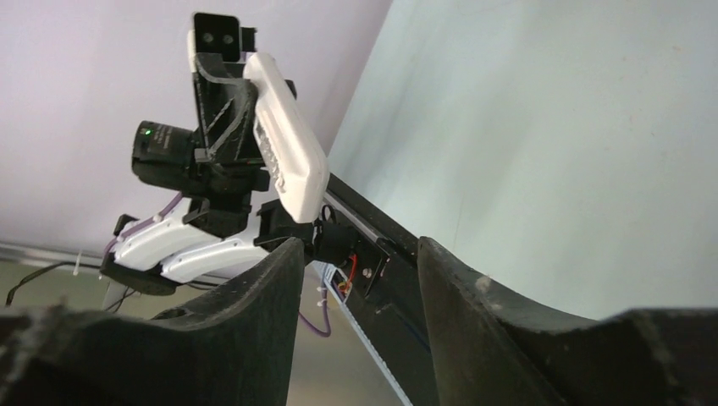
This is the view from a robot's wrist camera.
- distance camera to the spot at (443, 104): 496 mm.
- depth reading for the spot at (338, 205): 669 mm.
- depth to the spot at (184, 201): 456 mm.
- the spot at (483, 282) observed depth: 97 mm.
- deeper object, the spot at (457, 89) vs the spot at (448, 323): The spot at (457, 89).
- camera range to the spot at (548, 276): 309 mm.
